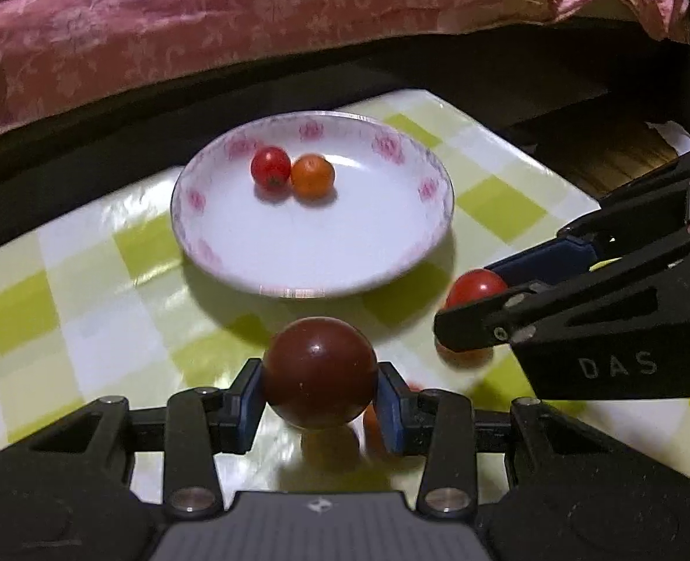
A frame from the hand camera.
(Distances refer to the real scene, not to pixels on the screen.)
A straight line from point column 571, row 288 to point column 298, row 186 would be 0.222 m long.
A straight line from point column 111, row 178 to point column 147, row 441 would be 0.272 m long.
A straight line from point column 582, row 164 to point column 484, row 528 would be 1.019 m long.
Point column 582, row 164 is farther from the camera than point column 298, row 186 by 0.572 m.
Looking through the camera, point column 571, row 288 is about 0.107 m away.
